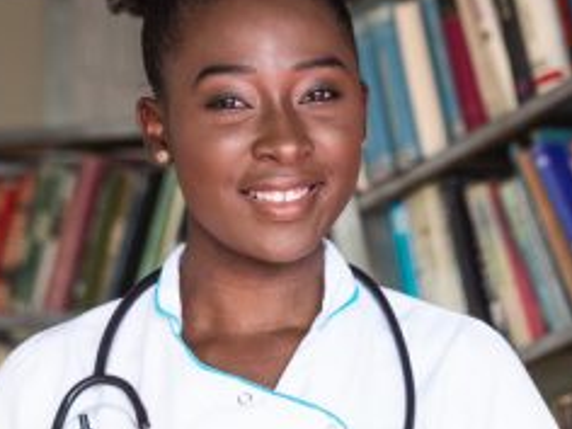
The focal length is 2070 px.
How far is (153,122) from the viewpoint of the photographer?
1539 millimetres

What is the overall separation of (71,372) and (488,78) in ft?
4.47

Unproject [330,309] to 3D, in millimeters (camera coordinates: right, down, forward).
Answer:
(32, 68, 1478)

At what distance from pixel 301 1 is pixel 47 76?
3.57 metres

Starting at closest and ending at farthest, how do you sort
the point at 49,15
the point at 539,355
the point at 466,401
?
the point at 466,401, the point at 539,355, the point at 49,15

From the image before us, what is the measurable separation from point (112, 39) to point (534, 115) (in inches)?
87.9

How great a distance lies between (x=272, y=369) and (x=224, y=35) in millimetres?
239

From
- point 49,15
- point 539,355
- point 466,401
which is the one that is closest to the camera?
point 466,401

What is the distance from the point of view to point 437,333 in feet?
4.77

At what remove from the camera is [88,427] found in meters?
1.40

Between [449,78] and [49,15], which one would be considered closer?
[449,78]

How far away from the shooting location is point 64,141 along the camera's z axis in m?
3.31

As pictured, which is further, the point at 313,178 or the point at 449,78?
the point at 449,78

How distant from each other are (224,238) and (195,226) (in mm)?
49

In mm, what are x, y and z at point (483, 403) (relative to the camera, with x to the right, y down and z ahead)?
(136, 130, 1419)

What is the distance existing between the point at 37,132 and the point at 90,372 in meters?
1.90

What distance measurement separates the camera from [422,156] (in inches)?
110

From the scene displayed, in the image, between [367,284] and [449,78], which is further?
[449,78]

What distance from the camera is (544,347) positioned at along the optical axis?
8.45 ft

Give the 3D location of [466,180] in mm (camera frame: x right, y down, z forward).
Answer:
(245, -46, 2801)

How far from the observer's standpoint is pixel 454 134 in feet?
9.13

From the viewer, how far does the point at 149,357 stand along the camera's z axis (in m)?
1.46

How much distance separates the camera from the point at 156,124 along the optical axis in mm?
1538
